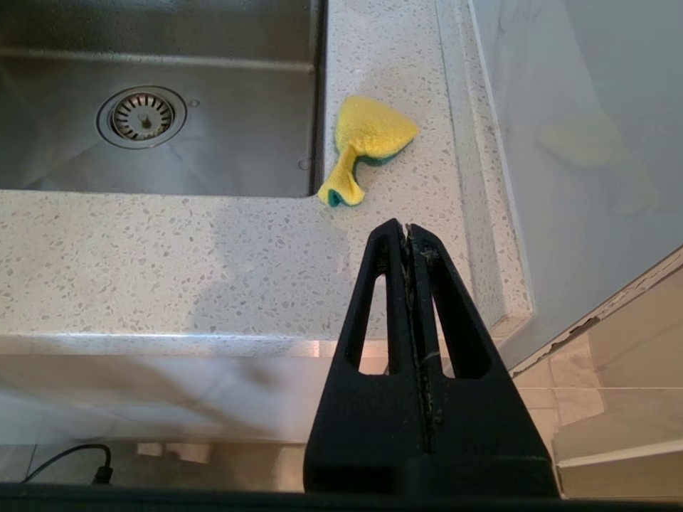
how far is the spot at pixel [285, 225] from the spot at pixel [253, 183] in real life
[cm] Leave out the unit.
29.6
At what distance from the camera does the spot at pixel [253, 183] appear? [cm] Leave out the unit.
59.1
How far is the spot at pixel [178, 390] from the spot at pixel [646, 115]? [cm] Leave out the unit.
36.9
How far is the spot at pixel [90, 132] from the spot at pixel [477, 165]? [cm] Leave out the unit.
53.6
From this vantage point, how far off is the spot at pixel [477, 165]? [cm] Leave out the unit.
30.7
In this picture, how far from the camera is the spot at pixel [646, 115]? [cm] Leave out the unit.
16.6
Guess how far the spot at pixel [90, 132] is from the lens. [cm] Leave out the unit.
62.0
